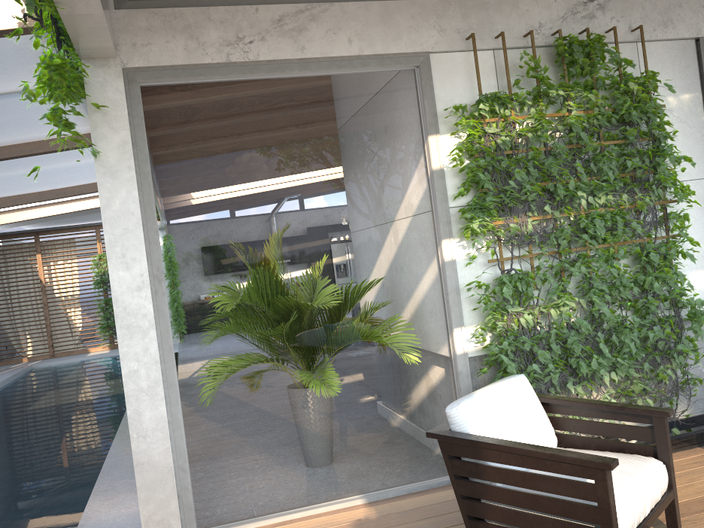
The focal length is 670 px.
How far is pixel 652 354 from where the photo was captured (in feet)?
14.1

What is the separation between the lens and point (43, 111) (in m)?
7.38

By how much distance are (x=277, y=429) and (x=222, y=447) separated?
0.32 m

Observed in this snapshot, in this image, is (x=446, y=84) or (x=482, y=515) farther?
(x=446, y=84)

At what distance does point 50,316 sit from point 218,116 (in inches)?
571

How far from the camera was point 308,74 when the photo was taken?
397cm

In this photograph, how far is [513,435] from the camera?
9.95 ft

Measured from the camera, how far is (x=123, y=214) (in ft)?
11.9

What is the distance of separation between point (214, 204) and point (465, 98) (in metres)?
1.70

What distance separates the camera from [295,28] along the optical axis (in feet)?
12.8

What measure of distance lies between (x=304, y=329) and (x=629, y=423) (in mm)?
2335

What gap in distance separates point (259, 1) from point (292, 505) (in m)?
2.94

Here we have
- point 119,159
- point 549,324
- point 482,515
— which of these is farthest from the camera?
point 549,324

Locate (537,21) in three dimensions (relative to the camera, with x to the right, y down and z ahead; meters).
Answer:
(1.19, -1.56, 4.30)

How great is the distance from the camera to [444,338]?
4.15m

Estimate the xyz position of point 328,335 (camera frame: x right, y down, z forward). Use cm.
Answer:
(-14, 42, 397)

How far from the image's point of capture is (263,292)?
12.7 ft

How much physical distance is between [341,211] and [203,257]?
2.81 feet

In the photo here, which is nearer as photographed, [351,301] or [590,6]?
[351,301]

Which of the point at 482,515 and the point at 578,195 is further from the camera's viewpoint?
the point at 578,195

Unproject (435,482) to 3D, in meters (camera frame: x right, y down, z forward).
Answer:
(0.51, 1.33, 4.07)

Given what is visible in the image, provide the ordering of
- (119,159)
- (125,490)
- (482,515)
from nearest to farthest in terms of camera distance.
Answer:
(482,515), (119,159), (125,490)

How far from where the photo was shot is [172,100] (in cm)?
377
